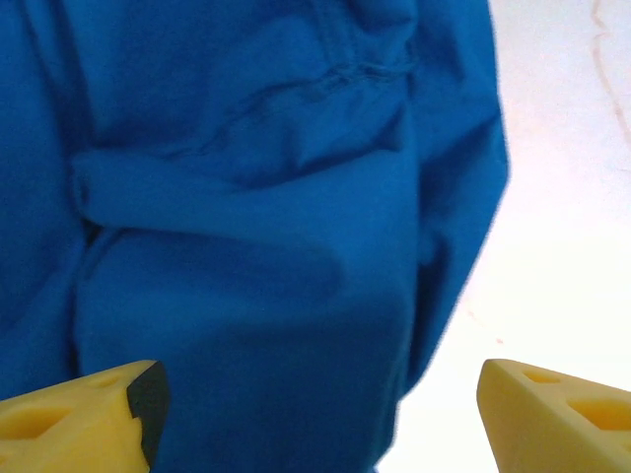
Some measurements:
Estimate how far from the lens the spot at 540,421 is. That's 6.9cm.
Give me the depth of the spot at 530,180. Its depth is about 18.8cm.
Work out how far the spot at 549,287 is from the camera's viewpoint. Roughly 17.4cm from the viewpoint.
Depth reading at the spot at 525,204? That's 18.5cm.
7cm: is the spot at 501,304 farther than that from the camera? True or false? true
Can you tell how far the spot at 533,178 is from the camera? Around 18.9cm.
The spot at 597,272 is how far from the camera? Around 17.7cm.
